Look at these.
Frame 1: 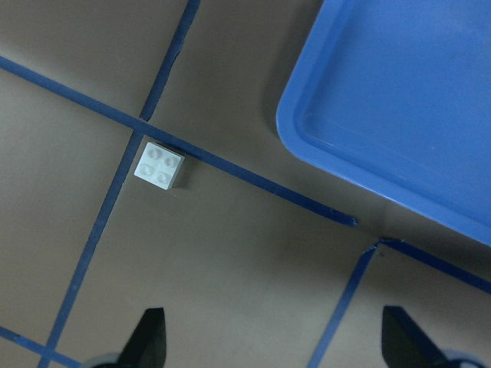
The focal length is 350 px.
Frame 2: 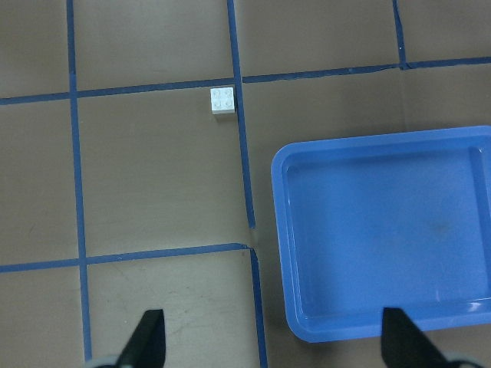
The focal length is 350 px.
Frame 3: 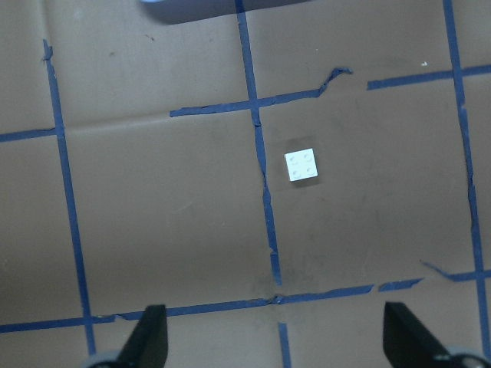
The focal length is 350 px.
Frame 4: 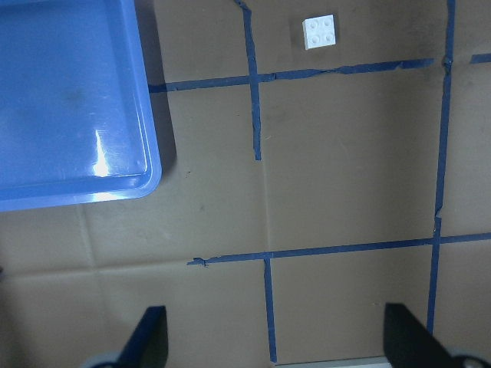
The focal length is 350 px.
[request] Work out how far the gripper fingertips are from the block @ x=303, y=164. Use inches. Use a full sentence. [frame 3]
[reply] Measured from the fingertips, the block @ x=303, y=164 is 10.4 in away.
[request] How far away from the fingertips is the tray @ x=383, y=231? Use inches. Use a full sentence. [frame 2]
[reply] The straight-line distance between the gripper tips and the tray @ x=383, y=231 is 15.5 in.
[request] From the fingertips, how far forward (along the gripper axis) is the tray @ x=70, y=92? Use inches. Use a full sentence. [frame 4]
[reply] Depth-wise, along the approach, the tray @ x=70, y=92 lies in front of the fingers by 11.6 in.
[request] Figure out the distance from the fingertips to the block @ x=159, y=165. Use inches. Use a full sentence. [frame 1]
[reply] The Euclidean distance from the gripper fingertips to the block @ x=159, y=165 is 7.3 in.
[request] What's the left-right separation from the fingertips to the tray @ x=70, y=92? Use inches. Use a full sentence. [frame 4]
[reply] Laterally, the tray @ x=70, y=92 lies away from the gripper tips by 9.1 in to the left.
